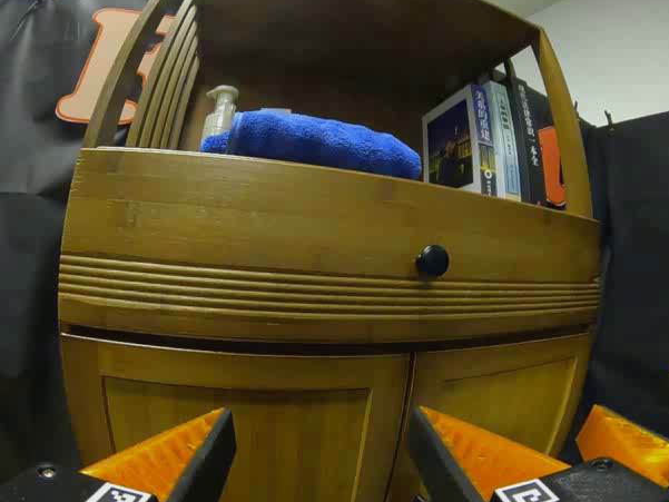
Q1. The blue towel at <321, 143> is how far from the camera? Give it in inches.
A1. 11 in.

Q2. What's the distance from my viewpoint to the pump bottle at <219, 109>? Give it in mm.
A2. 446 mm.

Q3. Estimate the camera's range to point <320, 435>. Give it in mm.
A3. 249 mm.

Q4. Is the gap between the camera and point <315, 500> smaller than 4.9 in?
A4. Nope.

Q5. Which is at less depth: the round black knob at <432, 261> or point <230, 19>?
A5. The round black knob at <432, 261>.

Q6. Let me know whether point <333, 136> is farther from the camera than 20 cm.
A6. Yep.

